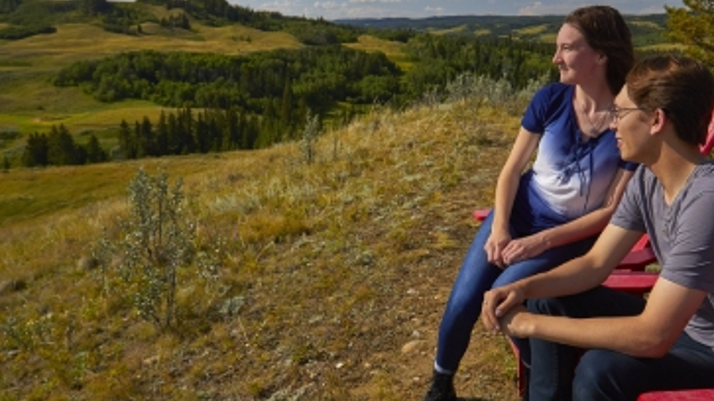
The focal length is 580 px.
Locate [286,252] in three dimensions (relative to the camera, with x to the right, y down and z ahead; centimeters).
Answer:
(-75, 57, 649)

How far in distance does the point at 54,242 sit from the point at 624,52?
45.4ft

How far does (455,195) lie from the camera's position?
267 inches

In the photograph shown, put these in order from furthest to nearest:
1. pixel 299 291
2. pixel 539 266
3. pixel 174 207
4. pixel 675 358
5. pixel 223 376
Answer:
pixel 174 207
pixel 299 291
pixel 223 376
pixel 539 266
pixel 675 358

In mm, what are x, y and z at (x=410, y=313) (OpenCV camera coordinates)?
(438, 895, 4608)

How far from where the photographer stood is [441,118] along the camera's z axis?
407 inches

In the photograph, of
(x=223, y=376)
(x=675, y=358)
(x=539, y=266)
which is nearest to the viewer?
(x=675, y=358)

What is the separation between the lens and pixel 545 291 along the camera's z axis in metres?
2.26

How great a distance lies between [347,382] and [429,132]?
6.25 metres

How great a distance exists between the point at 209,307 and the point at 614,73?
4.36 metres

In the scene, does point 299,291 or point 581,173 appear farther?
point 299,291

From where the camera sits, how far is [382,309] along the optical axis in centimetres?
474

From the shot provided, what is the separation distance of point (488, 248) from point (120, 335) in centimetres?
451

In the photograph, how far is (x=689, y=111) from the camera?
186 centimetres

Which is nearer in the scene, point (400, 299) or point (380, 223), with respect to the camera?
point (400, 299)

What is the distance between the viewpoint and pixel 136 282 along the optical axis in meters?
7.08

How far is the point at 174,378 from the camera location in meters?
4.80

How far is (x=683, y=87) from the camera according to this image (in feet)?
6.02

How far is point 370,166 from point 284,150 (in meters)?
7.44

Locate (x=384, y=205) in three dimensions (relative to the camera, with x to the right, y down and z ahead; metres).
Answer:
(0.35, 0.05, 6.89)

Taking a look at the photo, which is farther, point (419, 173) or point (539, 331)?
point (419, 173)

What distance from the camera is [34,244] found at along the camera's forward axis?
1528 cm

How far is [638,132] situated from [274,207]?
258 inches
